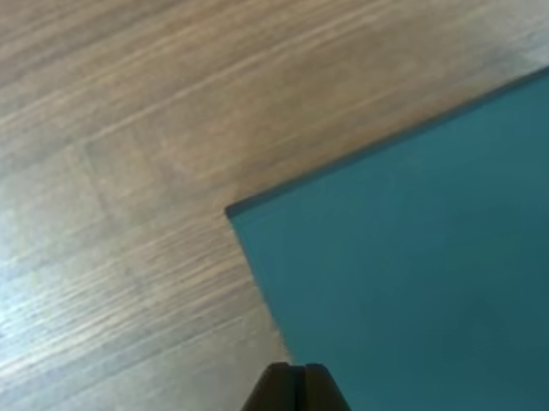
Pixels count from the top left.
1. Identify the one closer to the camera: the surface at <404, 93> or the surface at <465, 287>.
the surface at <465, 287>
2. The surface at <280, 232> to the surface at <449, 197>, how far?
72 mm
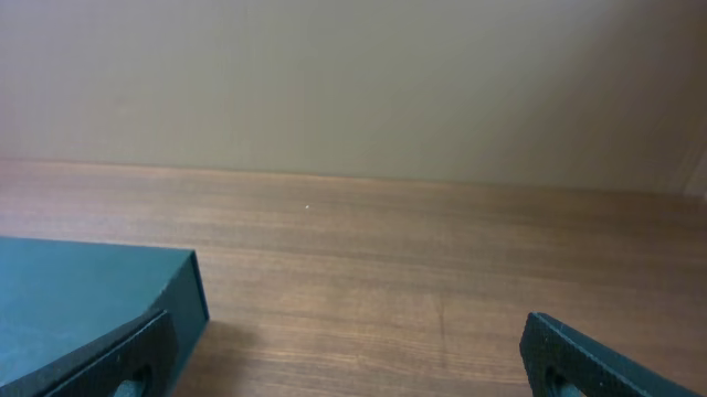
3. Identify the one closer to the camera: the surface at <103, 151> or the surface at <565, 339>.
the surface at <565, 339>
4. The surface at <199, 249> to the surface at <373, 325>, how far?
238 mm
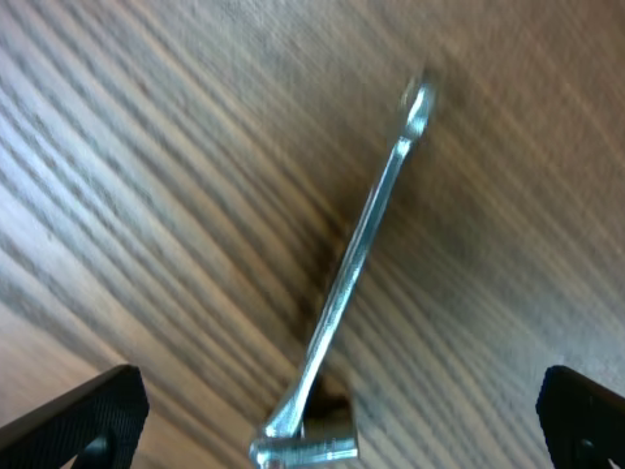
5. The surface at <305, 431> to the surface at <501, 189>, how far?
96 mm
